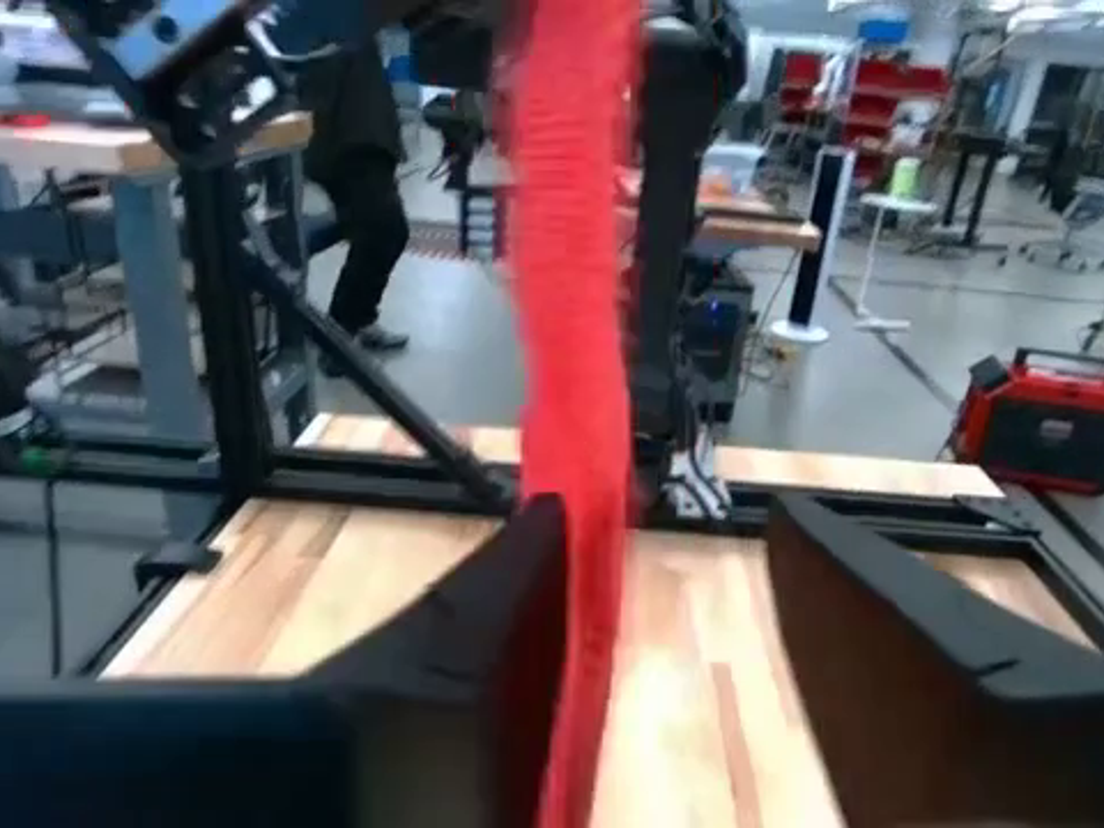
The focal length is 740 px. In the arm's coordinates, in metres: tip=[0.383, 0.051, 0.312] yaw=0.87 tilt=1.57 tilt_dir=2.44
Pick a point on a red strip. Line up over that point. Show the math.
Red strip: at (571, 415)
Going straight down, the gripper lands: below the picture
Offset right in the picture: about -0.016 m
Offset up in the picture: about 0.008 m
Picture right, in the arm's axes = (cos(yaw), sin(yaw)) = (cos(0.87), sin(0.87)) = (0.645, 0.764)
Picture up, in the arm's axes = (-sin(yaw), cos(yaw)) = (-0.764, 0.645)
Move = offset right * picture right + offset up * picture up = -0.016 * (0.645, 0.764) + 0.008 * (-0.764, 0.645) = (-0.016, -0.007) m
New position = tip + move = (0.383, 0.051) + (-0.016, -0.007) = (0.367, 0.044) m
Distance to move = sqrt((-0.016)^2 + (-0.007)^2) = 0.017 m
Lined up before moving (within 0.02 m)? 0.017 < 0.02, so yes
